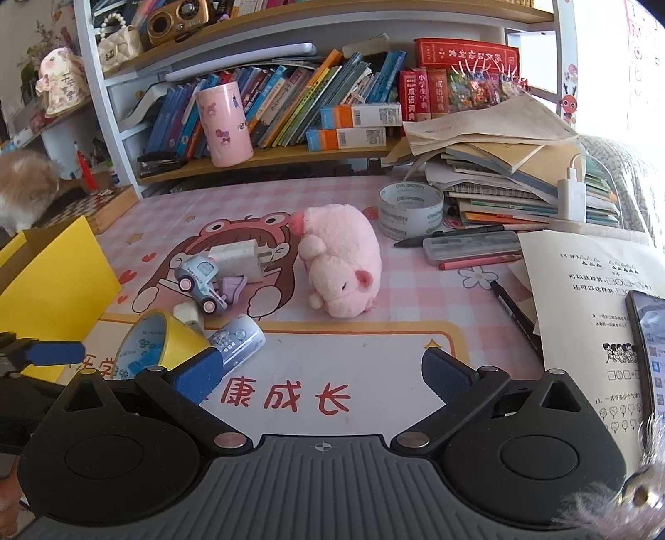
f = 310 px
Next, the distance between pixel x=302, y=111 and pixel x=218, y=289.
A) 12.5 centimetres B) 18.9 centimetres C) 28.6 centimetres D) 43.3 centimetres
D

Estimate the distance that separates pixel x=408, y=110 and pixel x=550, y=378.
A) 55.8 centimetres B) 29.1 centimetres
A

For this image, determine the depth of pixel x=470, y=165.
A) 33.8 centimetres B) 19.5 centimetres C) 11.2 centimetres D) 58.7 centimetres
A

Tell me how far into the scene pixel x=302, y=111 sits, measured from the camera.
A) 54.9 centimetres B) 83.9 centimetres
A

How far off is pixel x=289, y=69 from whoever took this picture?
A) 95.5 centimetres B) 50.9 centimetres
B

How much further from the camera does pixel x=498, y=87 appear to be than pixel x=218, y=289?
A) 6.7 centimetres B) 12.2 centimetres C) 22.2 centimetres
B

